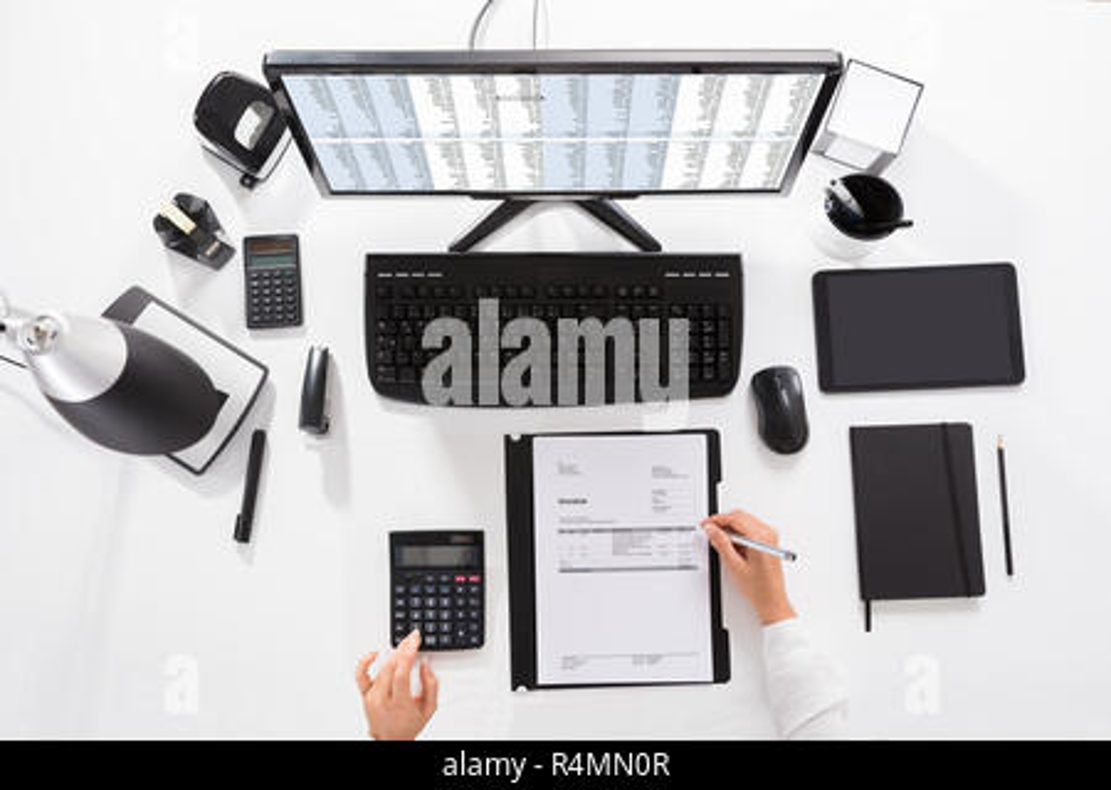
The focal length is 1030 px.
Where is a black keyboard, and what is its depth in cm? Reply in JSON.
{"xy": [554, 302], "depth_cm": 122.2}
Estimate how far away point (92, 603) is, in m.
1.228
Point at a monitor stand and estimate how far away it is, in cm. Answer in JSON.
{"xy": [583, 203], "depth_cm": 121.0}
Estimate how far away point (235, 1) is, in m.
1.304
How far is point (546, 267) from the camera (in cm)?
122.8
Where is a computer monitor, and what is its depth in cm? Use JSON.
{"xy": [551, 119], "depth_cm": 105.0}
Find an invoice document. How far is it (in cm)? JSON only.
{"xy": [623, 559], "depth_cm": 122.4}
